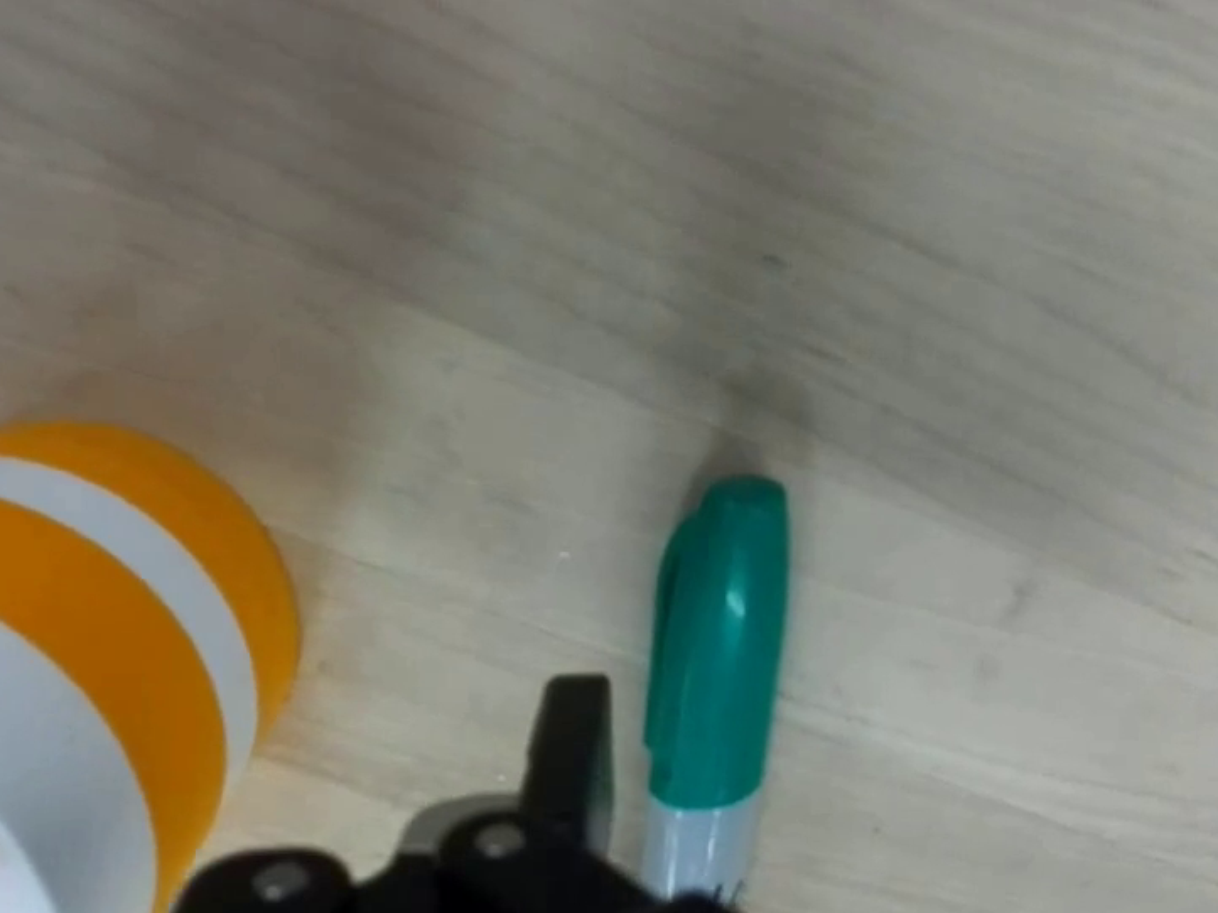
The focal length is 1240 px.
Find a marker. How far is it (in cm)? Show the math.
Position in the image: (716, 677)
Opposite edges: (649, 680), (776, 693)
Size in pixels = √((776 - 649)² + (693 - 680)²) = 128 px
Physical size ≈ 2.0 cm
Distance from the camera = focal length × physical size / size in pixels = 1240 × 2.0 / 128 = 19.4 cm
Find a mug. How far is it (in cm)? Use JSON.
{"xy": [9, 711], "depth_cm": 12.8}
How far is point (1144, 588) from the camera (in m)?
0.199
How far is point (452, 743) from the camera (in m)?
0.212
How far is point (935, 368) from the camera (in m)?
0.186
